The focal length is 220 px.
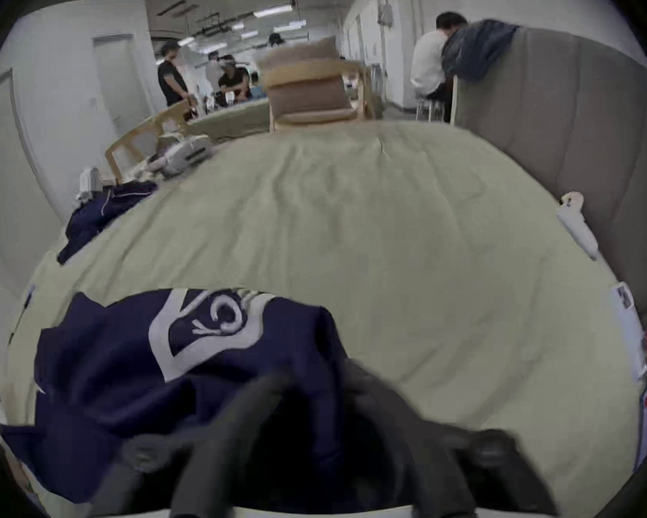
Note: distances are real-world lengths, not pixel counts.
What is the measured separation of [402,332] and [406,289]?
3.8 cm

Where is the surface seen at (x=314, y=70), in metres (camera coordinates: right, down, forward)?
(-0.036, -0.814, 0.727)

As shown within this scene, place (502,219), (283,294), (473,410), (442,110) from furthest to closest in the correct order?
(442,110) → (502,219) → (283,294) → (473,410)

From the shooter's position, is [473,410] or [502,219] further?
[502,219]

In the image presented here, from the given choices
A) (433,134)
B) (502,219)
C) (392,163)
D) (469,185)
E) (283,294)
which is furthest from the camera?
(433,134)

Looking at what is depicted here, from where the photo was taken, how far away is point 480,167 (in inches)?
12.11

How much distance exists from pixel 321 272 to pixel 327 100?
3.471 ft

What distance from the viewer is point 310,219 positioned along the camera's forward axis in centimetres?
24.1

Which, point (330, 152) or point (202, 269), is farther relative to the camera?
point (330, 152)

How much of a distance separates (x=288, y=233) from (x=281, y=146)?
0.925ft

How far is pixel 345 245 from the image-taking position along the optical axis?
8.31 inches

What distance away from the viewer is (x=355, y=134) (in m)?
0.43

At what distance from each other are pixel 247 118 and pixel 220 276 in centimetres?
176.3

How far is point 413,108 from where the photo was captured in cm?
255.5

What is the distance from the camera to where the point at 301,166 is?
13.25 inches

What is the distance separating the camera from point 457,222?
21.8 cm

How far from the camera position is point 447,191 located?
0.26 m

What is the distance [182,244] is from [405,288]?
25.8 centimetres

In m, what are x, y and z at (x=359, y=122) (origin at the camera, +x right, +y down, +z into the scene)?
(0.094, -0.357, 0.506)

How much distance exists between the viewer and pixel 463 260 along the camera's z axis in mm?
184

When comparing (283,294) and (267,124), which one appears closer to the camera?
(283,294)

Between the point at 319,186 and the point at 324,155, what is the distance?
11.2 centimetres

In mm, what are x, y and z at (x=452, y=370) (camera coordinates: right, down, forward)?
(90, 77, 124)
